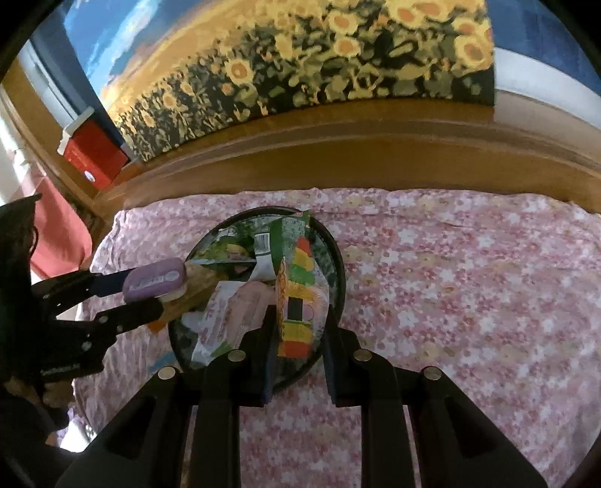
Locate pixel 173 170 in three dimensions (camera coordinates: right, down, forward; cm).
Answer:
(-16.4, -10.3, 25.0)

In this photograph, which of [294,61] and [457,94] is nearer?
[457,94]

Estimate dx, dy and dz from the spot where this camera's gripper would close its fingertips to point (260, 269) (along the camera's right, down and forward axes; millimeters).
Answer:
(-32, -23, 43)

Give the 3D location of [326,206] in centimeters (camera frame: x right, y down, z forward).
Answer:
(2.1, -3.9, 19.4)

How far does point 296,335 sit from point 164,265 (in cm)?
13.4

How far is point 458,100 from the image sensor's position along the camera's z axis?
0.395 feet

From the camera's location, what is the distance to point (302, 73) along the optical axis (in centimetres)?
15.2

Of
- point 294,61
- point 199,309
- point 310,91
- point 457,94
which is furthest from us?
point 199,309

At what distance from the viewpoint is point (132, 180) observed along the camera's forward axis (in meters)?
0.312

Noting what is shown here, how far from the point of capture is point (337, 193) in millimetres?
192

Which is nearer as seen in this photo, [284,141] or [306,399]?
[306,399]

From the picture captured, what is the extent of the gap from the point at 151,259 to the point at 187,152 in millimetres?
159

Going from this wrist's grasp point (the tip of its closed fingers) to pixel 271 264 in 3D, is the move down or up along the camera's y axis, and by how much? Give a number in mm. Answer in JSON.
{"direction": "up", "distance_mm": 27}

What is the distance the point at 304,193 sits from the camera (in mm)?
207

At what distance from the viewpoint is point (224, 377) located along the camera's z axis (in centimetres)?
6.5

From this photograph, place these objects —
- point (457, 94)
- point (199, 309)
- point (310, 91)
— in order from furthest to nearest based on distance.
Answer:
point (199, 309), point (310, 91), point (457, 94)

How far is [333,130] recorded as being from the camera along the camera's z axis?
157mm

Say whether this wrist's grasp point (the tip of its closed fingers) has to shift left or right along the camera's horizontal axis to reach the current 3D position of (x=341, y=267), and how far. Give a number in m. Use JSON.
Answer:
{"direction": "right", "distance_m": 0.027}

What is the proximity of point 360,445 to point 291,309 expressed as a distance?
10.8 centimetres

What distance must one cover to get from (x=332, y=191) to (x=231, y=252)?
0.329ft

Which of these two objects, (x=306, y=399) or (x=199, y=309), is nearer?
(x=306, y=399)

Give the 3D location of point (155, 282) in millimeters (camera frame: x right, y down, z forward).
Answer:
(-111, 24, 149)

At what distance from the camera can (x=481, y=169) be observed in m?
0.124

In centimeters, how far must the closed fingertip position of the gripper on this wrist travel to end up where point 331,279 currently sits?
4.7

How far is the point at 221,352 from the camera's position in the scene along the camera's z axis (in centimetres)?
13.6

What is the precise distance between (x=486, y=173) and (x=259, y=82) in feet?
0.679

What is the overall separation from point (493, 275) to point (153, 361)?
0.325 m
